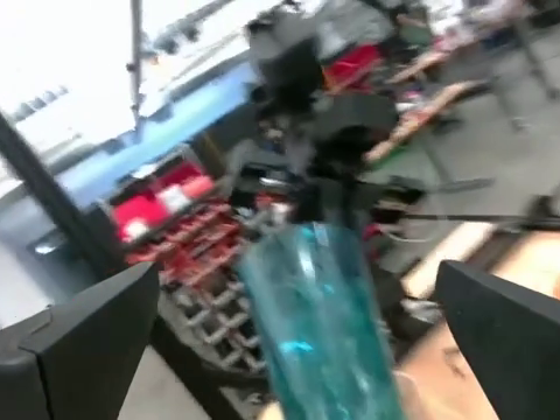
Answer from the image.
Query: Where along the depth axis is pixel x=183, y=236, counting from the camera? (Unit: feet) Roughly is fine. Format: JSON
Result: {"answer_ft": 7}
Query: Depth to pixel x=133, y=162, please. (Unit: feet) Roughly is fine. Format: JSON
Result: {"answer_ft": 14}
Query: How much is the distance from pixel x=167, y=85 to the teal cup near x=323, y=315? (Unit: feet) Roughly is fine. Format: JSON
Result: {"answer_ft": 15}
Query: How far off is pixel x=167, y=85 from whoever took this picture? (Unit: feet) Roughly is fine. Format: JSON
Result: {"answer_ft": 15}
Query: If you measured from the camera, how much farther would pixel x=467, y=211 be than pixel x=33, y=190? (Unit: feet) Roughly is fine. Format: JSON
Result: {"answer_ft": 7}
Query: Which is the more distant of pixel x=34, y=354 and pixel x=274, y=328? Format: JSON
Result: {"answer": "pixel x=274, y=328"}
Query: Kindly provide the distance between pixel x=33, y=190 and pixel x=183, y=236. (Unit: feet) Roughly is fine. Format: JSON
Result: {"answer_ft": 5}
